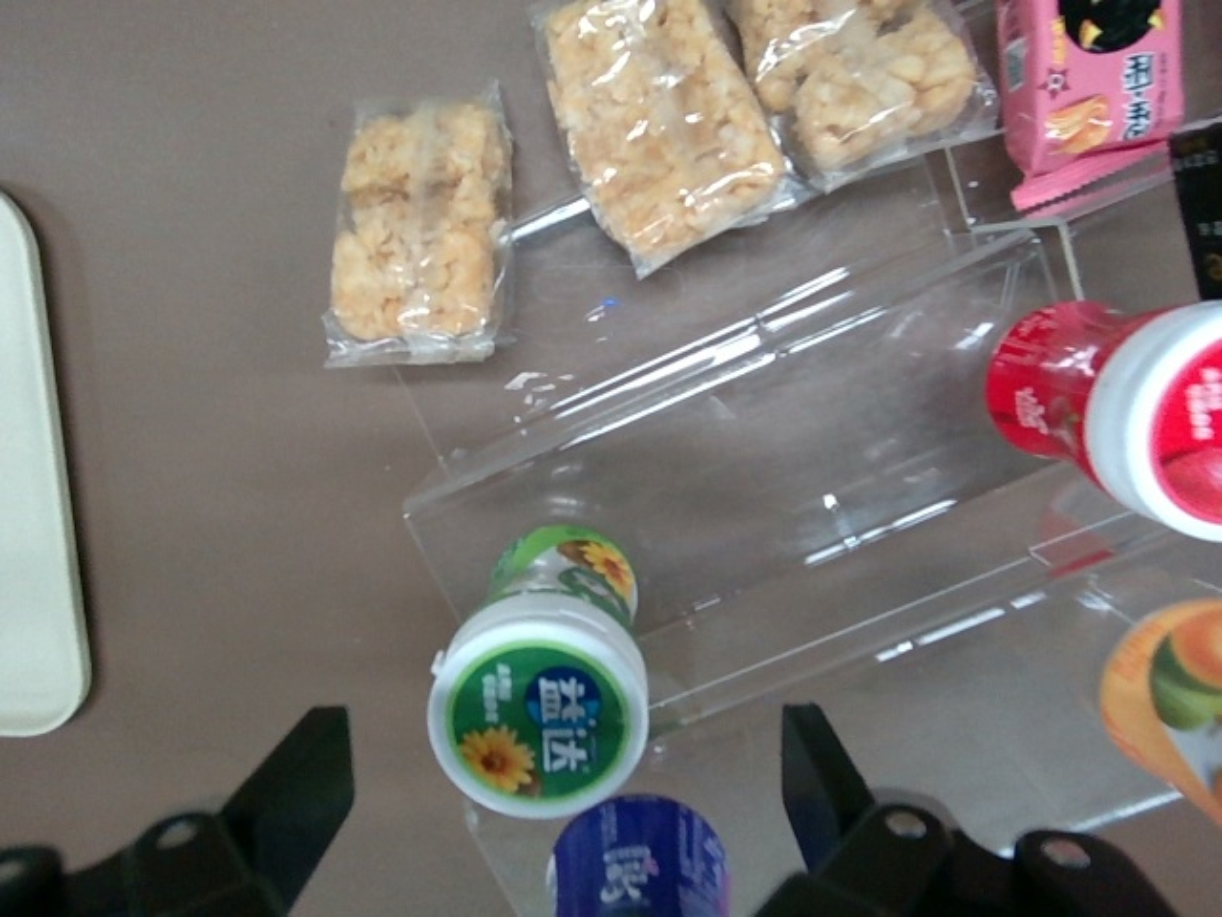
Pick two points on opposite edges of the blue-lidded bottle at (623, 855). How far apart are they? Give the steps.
True size ≈ 4.7 cm
Opposite edges: (552, 855), (726, 855)
Size in the image = 726 - 552 = 174 px
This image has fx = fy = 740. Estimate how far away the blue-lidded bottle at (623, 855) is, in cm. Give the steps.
Depth = focal length * true size / size in the image = 740 * 4.7 / 174 = 20.0 cm
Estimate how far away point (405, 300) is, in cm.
27.4
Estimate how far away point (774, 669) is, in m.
0.363
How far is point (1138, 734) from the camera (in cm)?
18.3
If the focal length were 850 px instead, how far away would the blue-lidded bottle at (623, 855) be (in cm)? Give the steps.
Depth = focal length * true size / size in the image = 850 * 4.7 / 174 = 23.0 cm
